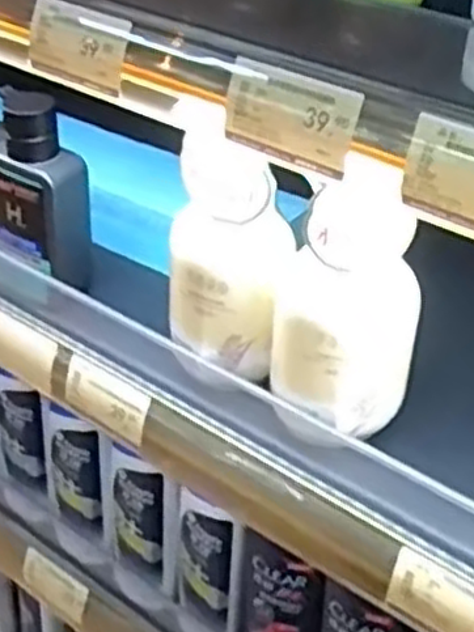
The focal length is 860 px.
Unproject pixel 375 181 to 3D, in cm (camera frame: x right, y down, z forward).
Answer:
(6.4, -6.2, 39.2)

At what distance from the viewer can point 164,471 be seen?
1.897 feet

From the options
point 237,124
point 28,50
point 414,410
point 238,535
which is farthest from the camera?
point 238,535

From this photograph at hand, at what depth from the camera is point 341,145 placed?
35.1 centimetres

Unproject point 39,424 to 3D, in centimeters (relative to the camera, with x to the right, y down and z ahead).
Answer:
(-14.6, 7.8, 66.5)

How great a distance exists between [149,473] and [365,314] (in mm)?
222

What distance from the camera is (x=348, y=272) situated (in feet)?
1.430

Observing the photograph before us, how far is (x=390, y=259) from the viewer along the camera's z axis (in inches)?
16.71

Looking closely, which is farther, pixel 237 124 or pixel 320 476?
pixel 320 476

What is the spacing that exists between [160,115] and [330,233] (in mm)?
106

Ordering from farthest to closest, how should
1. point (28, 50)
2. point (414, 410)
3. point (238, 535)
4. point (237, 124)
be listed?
point (238, 535), point (414, 410), point (28, 50), point (237, 124)

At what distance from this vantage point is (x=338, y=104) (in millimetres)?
345

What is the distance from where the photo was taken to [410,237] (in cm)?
41.8

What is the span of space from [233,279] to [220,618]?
0.280m

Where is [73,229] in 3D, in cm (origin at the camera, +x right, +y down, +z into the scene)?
(-10.4, -5.6, 55.4)

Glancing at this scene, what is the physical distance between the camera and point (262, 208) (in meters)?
0.446

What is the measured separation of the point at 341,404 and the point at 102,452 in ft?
0.733

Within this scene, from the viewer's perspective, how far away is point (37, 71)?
44.4 centimetres

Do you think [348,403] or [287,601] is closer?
[348,403]

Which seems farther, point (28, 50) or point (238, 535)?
point (238, 535)

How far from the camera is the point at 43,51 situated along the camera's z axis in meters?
0.437

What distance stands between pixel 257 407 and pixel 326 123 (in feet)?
0.650

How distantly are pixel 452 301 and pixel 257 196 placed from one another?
116 millimetres
